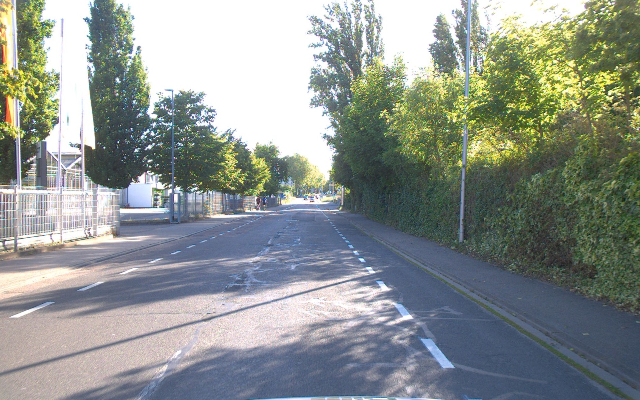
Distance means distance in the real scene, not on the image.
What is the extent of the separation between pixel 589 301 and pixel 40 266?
1100cm

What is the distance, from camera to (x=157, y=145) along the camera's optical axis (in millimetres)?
34274

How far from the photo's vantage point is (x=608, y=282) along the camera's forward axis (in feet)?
26.3

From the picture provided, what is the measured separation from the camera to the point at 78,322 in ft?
21.8

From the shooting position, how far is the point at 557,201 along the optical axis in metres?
9.77

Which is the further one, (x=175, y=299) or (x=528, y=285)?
(x=528, y=285)

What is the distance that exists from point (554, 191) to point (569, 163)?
627 millimetres

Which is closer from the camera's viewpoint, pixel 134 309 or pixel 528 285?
pixel 134 309

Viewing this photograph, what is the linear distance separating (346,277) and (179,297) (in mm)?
3407

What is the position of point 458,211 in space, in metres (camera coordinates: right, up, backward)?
(4.19, -0.45, -16.94)

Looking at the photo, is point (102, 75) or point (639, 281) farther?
point (102, 75)

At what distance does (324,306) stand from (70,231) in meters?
12.6

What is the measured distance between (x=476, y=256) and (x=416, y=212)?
10.0 metres

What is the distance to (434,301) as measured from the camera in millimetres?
8119

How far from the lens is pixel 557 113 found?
11.7 meters

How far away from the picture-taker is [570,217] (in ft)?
30.9

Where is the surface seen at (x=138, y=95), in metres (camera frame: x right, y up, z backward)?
(-10.62, 5.48, -30.68)

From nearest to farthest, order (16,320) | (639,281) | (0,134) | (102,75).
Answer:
1. (16,320)
2. (639,281)
3. (0,134)
4. (102,75)

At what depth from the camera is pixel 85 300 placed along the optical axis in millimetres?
8128

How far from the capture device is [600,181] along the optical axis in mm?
8439

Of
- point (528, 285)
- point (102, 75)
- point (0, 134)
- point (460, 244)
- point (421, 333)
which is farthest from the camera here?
point (102, 75)

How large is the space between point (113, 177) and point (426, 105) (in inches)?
731

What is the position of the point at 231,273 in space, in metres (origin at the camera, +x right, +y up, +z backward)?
(-1.88, -1.46, -10.76)
